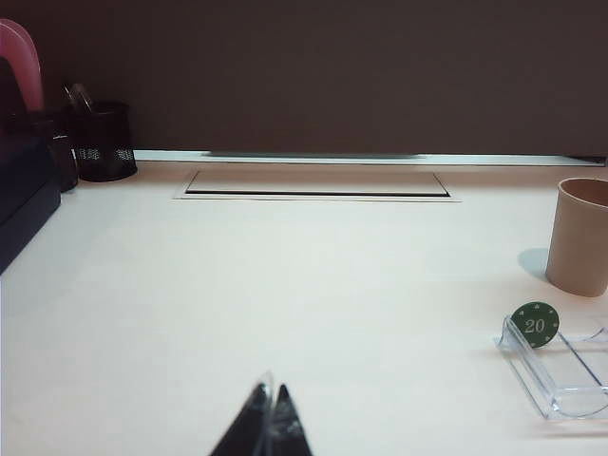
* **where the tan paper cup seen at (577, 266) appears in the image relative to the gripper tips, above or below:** above
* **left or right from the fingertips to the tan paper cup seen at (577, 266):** right
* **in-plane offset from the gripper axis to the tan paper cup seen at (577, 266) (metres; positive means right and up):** 0.25, -0.14
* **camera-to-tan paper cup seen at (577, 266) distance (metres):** 0.39
